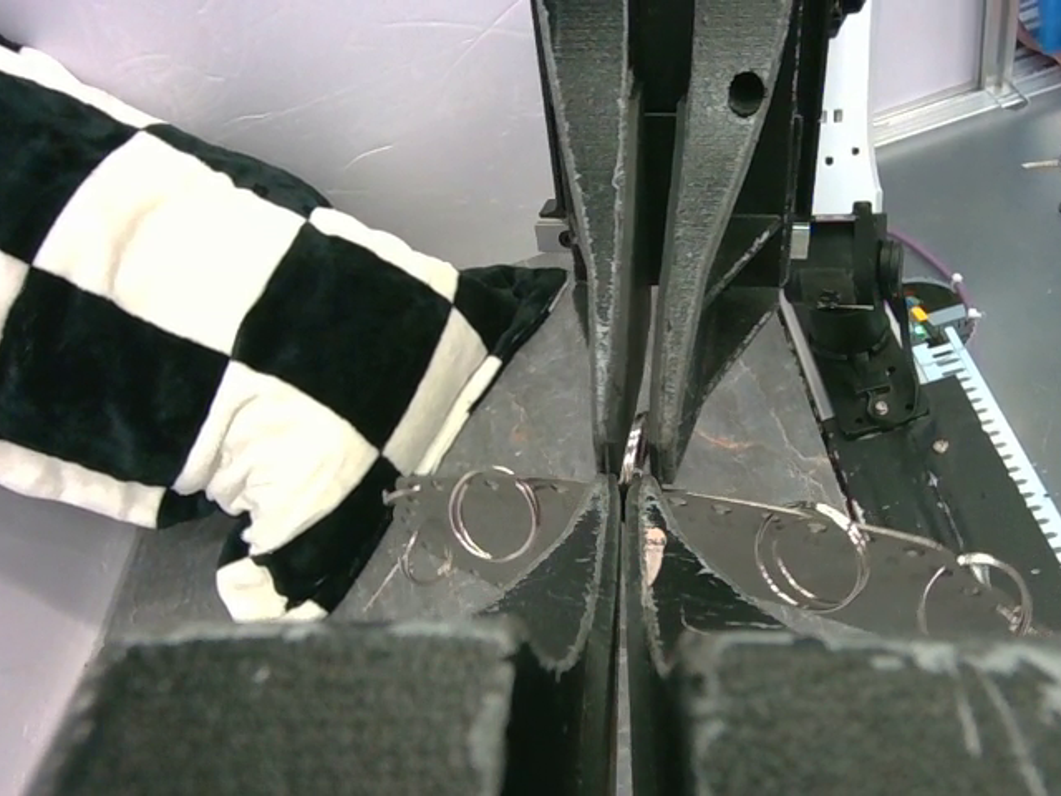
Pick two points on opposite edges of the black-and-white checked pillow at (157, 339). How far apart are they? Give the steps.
Real size ≈ 33.5 cm
Edge pixels: (86, 508), (237, 154)
Size in pixels = √((237 − 86)² + (508 − 154)²) = 385 px
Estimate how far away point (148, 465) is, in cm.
57.3
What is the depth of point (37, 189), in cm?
51.1
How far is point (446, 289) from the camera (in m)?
0.692
